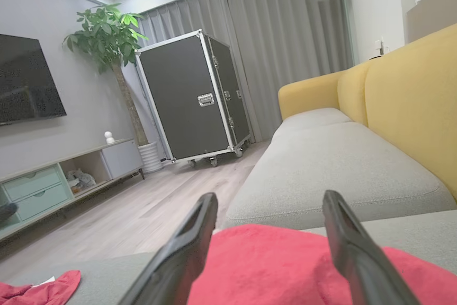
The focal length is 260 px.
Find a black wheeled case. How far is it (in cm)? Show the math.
Location: (187, 72)
Edge pixels: (176, 37), (215, 156)
Size in the image = sqrt((215 - 176)^2 + (156 - 37)^2) = 125 px
Real size ≈ 117.6 cm
Depth = focal length * real size / size in the image = 260 * 117.6 / 125 = 244.6 cm
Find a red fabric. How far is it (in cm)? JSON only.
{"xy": [269, 289], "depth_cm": 22.6}
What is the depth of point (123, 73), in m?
3.25
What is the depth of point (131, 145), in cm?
286.8
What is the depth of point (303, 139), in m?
1.25
